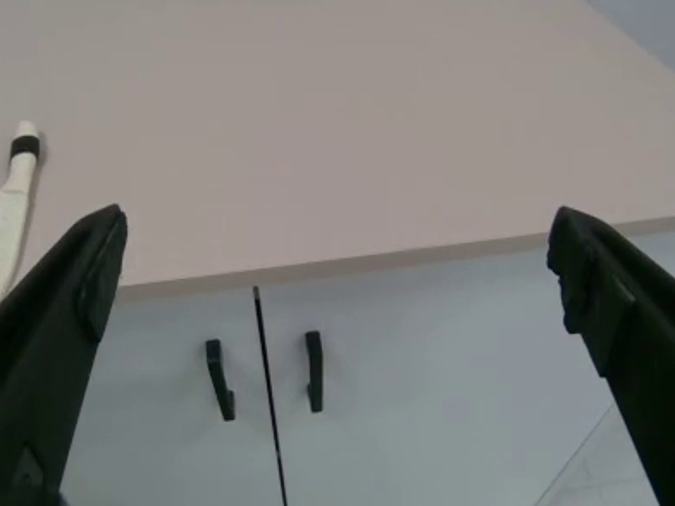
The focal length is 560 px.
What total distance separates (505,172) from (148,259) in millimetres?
285

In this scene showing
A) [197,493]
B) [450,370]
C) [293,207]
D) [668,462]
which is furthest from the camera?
[197,493]

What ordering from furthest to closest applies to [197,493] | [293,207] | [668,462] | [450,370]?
[197,493], [450,370], [293,207], [668,462]

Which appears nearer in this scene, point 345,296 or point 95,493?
point 345,296

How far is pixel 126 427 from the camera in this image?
1.798 ft

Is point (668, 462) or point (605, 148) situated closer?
point (668, 462)

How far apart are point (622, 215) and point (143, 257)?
0.353 metres

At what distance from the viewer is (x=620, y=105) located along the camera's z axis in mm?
529

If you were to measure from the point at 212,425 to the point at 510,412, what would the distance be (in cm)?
33.0

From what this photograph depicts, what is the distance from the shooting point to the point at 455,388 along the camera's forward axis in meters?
0.589

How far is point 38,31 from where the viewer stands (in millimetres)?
603

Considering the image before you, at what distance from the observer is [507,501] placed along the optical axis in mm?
884

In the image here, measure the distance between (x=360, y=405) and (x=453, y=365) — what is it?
105 mm

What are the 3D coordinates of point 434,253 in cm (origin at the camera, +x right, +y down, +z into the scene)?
(7.0, 0.1, 41.9)

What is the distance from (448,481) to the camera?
78.9 cm

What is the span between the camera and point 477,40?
23.60 inches

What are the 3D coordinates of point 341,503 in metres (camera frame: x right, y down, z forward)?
(0.005, 0.348, 0.794)

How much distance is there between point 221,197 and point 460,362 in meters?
0.280

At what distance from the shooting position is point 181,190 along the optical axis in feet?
1.444

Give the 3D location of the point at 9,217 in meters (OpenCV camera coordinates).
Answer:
(-0.246, -0.026, 0.406)

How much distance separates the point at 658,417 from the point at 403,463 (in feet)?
2.217

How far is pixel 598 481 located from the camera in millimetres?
989

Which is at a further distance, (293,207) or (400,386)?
(400,386)
